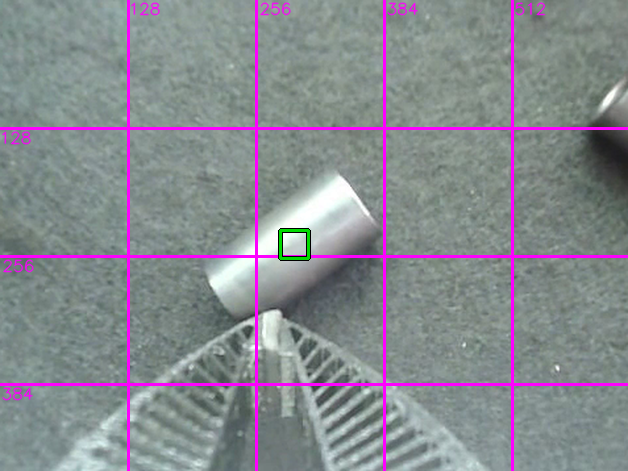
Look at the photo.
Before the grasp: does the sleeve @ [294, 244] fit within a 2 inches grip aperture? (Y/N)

Y

